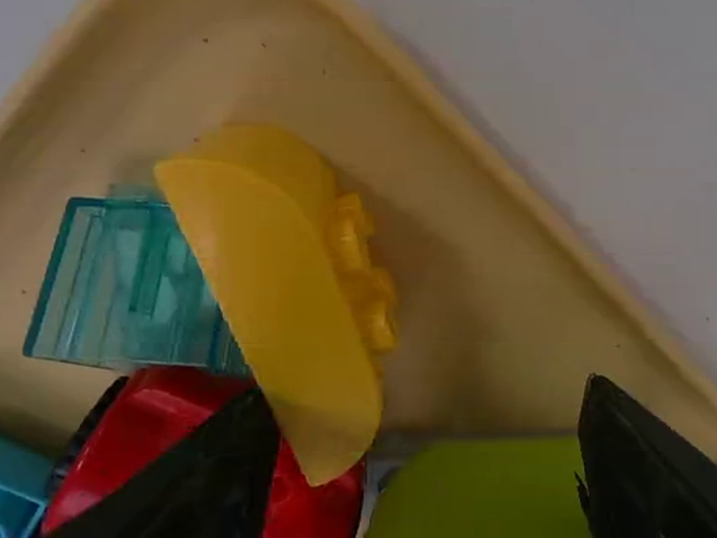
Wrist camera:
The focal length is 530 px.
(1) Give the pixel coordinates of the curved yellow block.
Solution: (x=270, y=280)
